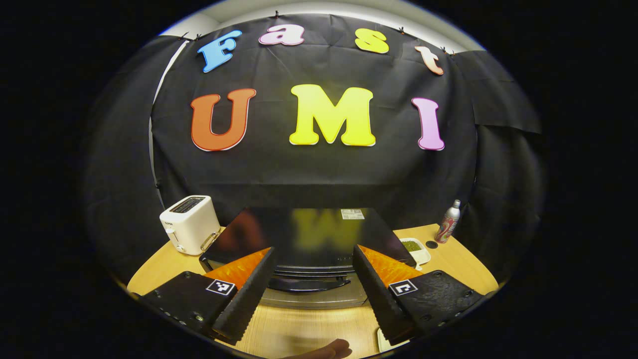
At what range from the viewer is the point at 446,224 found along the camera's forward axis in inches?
14.98

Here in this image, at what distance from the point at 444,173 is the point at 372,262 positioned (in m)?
0.76

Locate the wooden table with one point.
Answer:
(298, 326)

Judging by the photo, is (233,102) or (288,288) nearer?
(288,288)

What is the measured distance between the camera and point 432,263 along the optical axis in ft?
1.06

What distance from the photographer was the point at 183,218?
30.3 centimetres

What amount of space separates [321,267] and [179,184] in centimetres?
73.7

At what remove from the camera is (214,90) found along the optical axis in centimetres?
44.3

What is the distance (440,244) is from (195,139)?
40.95 inches

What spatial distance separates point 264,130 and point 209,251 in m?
0.47

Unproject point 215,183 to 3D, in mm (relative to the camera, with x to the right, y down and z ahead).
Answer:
(-412, 6, 551)

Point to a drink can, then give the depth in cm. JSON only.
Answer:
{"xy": [448, 228], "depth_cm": 37.4}

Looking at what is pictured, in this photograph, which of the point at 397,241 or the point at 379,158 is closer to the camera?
the point at 397,241

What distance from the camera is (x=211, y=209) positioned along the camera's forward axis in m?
0.46

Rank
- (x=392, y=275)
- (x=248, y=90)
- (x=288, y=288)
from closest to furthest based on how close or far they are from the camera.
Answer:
(x=392, y=275), (x=288, y=288), (x=248, y=90)

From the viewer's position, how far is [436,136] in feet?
1.77

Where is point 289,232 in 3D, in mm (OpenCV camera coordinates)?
(-47, 97, 257)

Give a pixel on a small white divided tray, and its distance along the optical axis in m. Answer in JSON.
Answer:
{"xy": [414, 248], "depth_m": 0.393}

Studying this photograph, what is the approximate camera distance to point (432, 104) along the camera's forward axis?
1.633 ft

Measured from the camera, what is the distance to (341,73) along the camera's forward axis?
1.552ft

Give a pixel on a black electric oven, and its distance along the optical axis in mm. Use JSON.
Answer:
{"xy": [309, 232], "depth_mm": 261}

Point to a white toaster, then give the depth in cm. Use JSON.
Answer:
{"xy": [189, 224], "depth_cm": 31.9}
